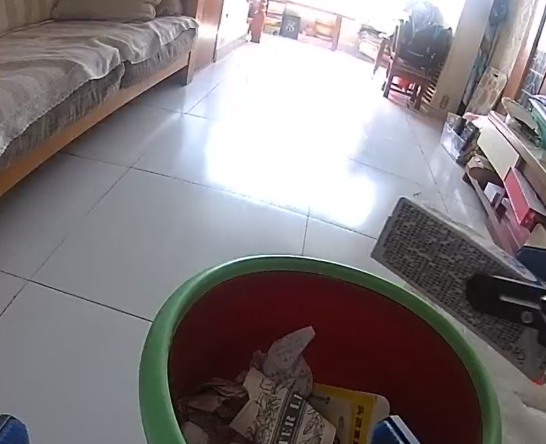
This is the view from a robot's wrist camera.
I need to know which of the point at [242, 98] and the point at [369, 81] is farther from the camera.
the point at [369, 81]

Given the point at [136, 198] and the point at [45, 394], return the one closer to the camera.
the point at [45, 394]

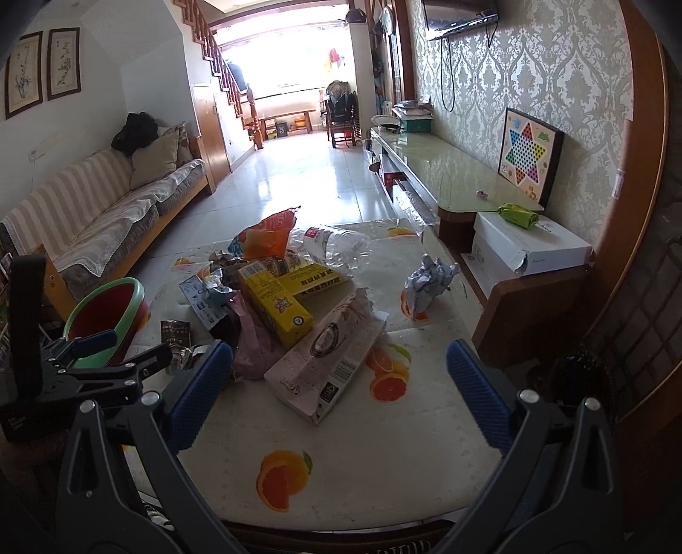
I need to know which of the point at [233, 210] and the point at [214, 90] is farther from the camera.
the point at [214, 90]

Given the point at [244, 160] and the point at [374, 74], return the one closer to the camera.
the point at [374, 74]

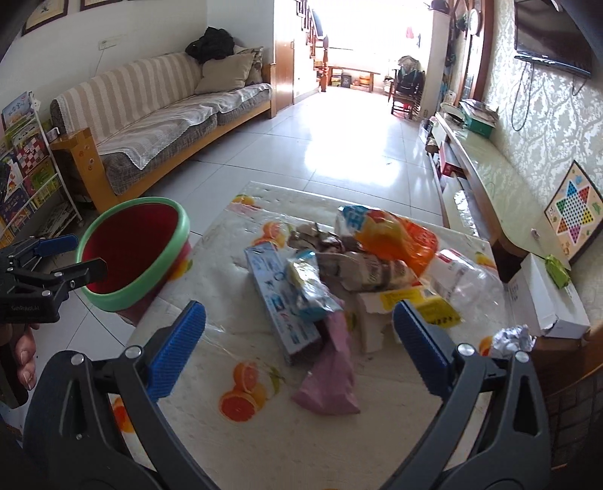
I need to know which of the point at [382, 285] and the point at [416, 142] is farther from the camera.
the point at [416, 142]

Given the point at [165, 372] and the point at [168, 285], return the one closer to the camera.
the point at [165, 372]

